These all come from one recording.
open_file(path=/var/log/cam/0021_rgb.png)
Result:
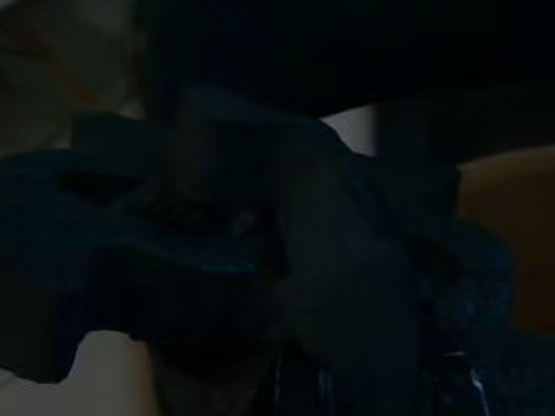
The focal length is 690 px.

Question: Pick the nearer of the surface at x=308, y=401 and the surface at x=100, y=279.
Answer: the surface at x=308, y=401

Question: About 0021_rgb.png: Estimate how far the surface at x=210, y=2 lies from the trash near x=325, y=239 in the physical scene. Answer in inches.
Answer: 14.8 in

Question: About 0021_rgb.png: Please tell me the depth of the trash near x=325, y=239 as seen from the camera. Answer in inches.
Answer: 3.8 in

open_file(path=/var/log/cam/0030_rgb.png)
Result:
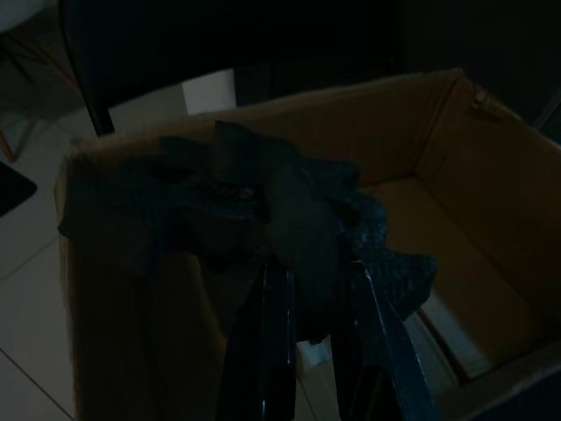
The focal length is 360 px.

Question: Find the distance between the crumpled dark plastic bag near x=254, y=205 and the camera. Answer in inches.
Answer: 4.5 in

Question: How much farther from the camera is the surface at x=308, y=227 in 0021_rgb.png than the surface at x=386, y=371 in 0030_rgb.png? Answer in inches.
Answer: 1.4 in

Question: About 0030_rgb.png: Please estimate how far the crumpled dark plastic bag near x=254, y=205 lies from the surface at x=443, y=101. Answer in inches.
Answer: 16.2 in

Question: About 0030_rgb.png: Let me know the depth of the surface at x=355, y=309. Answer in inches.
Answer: 3.0 in

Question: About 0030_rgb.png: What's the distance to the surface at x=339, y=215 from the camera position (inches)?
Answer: 4.5 in

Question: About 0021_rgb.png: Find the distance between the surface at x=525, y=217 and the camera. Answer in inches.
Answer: 17.0 in

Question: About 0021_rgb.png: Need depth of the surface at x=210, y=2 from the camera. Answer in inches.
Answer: 17.5 in

